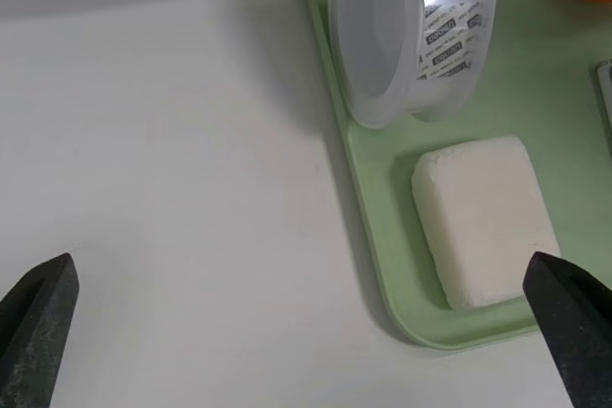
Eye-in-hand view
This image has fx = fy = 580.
is the soap near <476, 191> over 30mm wide
(Y/N)
Answer:
Y
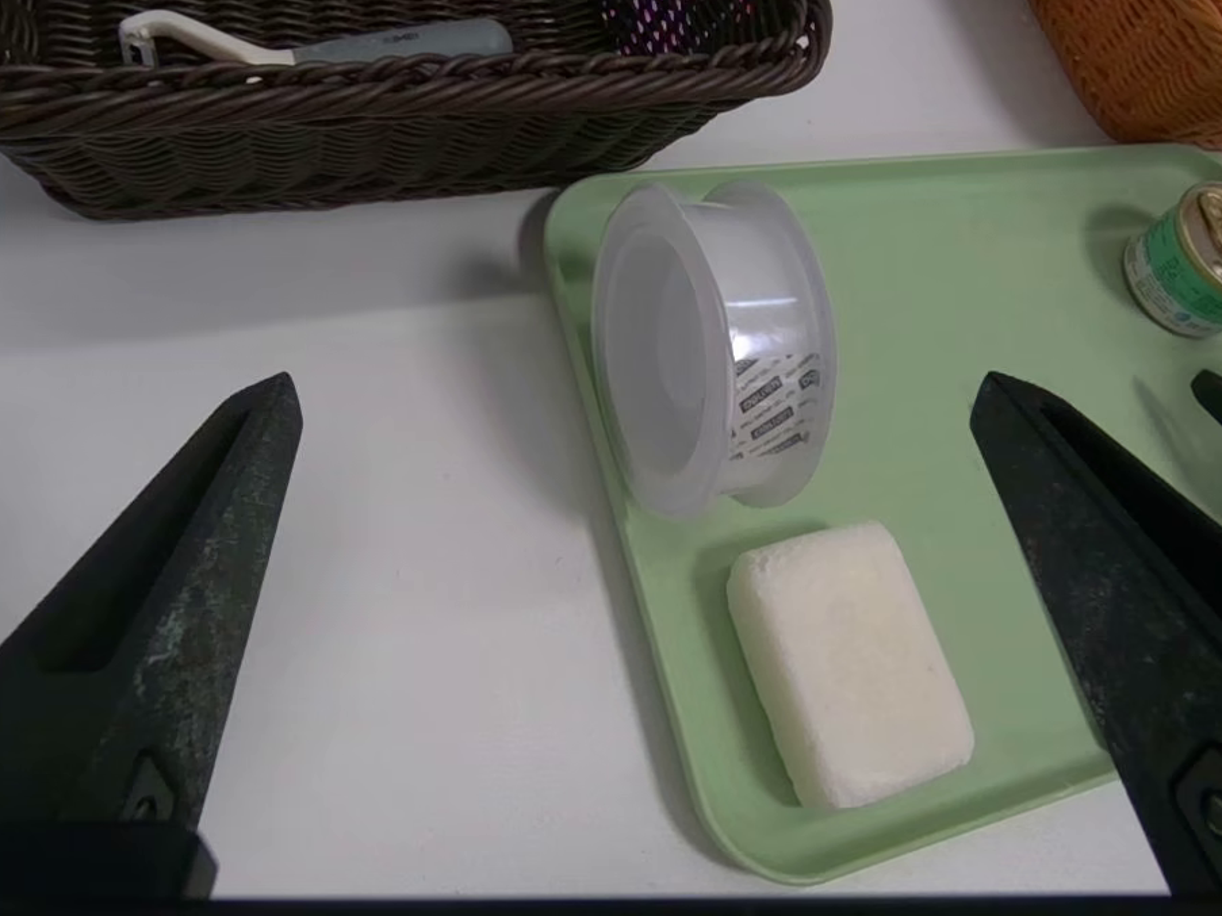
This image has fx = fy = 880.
is the white soap bar near <839, 643> over 40mm wide
(Y/N)
Answer:
Y
